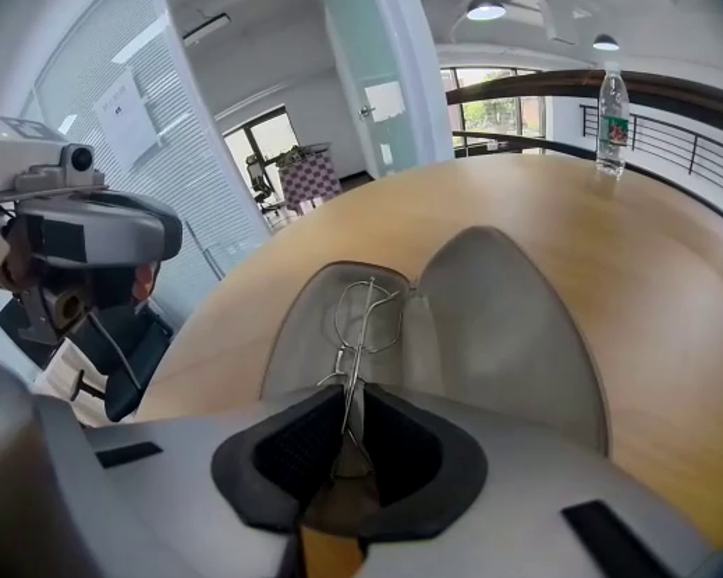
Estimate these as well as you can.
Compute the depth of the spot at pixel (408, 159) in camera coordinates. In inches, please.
40.6
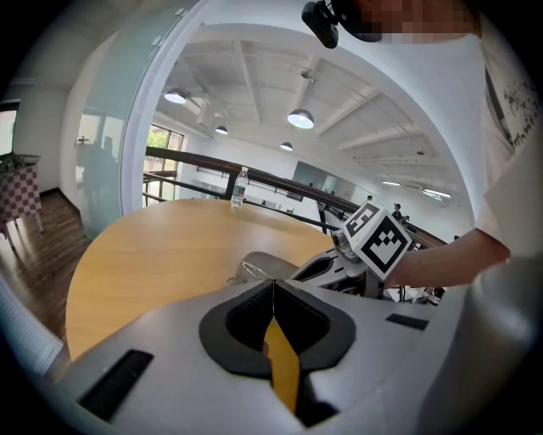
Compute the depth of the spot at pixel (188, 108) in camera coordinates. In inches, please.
111.2
